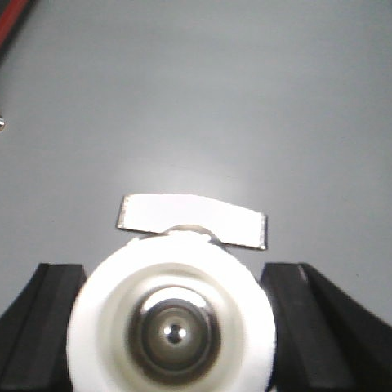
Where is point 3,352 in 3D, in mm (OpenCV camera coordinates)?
(-50, 41, 104)

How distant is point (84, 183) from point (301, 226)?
2.423 feet

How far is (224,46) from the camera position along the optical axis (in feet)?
5.830

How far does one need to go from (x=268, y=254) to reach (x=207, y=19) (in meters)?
1.183

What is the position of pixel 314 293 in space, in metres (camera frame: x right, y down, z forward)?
(0.039, 0.032, 0.136)

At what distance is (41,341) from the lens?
0.112m

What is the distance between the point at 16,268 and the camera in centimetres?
120.6

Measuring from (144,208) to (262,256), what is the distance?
0.970m

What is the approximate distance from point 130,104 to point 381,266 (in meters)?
1.042

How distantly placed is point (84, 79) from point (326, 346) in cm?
166.2

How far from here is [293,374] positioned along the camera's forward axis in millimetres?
110

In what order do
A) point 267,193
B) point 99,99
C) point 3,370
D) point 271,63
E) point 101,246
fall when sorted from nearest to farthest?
point 3,370, point 101,246, point 267,193, point 99,99, point 271,63

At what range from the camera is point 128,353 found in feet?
0.378

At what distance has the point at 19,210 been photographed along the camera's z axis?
130.1cm

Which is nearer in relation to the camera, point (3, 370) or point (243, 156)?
point (3, 370)

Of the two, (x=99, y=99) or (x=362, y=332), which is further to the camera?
(x=99, y=99)

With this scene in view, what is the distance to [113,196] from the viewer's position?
1350 mm

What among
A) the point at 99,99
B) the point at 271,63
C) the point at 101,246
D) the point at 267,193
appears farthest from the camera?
the point at 271,63

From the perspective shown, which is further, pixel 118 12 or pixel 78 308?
pixel 118 12

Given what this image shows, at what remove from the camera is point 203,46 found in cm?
176.8

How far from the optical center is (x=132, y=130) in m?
1.498

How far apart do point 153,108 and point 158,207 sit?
4.318 feet

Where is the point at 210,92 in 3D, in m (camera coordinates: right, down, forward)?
(0.058, -0.423, 1.632)
